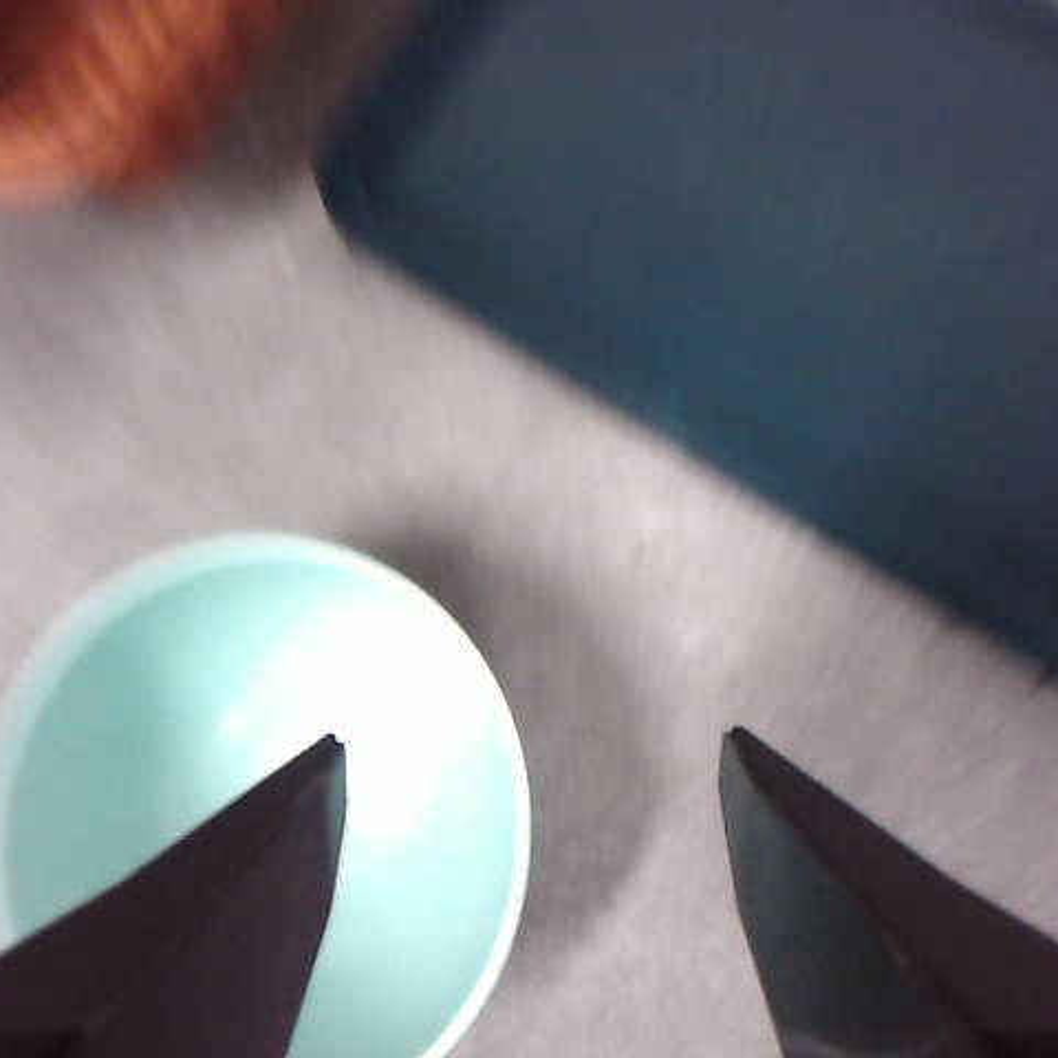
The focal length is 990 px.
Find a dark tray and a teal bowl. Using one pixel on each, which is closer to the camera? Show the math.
Dark tray: pixel (887, 247), depth ≈ 26.8 cm
Teal bowl: pixel (225, 651), depth ≈ 23.9 cm
Comparison: 23.9 < 26.8
Closer: teal bowl
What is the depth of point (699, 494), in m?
0.27
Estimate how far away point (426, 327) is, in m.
0.29
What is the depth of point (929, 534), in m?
0.25
